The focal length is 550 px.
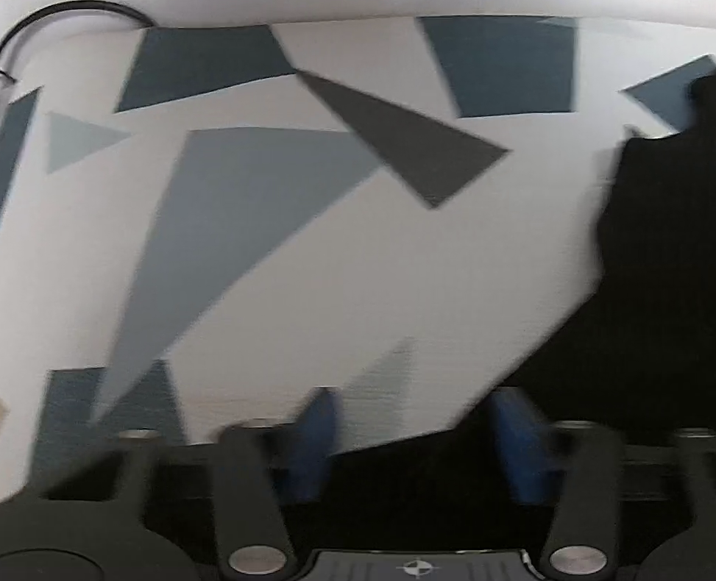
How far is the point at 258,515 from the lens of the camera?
7.3 cm

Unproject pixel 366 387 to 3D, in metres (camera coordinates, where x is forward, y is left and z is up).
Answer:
(0.179, -0.002, -0.032)

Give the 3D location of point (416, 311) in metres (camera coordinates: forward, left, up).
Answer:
(0.194, -0.021, -0.007)

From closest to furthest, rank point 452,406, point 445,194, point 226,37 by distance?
1. point 452,406
2. point 445,194
3. point 226,37

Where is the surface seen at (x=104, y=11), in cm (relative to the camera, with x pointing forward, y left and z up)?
(30.7, 17.7, 18.4)

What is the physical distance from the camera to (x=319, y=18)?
332mm

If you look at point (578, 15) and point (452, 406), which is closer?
point (452, 406)

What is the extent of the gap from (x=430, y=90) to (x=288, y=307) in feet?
0.484

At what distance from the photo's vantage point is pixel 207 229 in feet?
0.748

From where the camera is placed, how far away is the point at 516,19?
322mm

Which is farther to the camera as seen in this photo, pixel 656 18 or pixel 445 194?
pixel 656 18

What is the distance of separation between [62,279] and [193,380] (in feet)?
0.294

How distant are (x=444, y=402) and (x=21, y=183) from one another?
251mm

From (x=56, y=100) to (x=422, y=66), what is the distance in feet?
0.746

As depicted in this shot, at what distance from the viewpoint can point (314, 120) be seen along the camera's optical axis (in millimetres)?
263

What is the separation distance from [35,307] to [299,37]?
22.0 cm

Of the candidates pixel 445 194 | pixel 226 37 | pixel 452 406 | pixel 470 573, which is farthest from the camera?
pixel 226 37

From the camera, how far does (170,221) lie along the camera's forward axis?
0.234 m

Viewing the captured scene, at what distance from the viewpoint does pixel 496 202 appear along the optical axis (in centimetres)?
22.2

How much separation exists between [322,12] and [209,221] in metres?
0.186

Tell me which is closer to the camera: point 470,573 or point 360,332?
point 470,573

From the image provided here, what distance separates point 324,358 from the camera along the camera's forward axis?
0.612 ft

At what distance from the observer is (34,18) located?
29.6 centimetres
